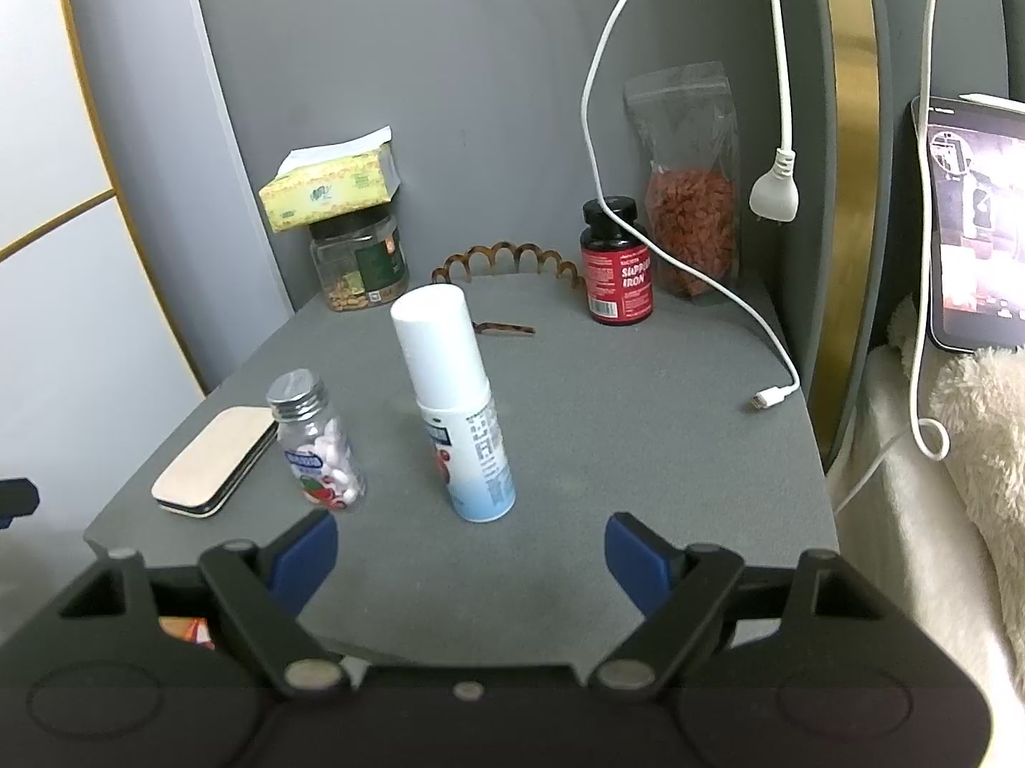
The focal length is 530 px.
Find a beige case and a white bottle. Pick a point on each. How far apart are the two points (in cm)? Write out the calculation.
Beige case: pixel (205, 473), depth ≈ 33.1 cm
White bottle: pixel (432, 318), depth ≈ 21.0 cm
Difference in the image plane ≈ 19.3 cm
Depth difference = 33.1 − 21.0 = 12.1 cm
Distance = √(difference in the image plane² + depth difference²) = √(19.3² + 12.1²) = 22.8 cm
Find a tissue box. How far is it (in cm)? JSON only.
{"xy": [324, 181], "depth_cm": 47.0}
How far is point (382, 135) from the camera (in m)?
0.536
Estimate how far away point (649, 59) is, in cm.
43.8
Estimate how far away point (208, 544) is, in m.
0.298
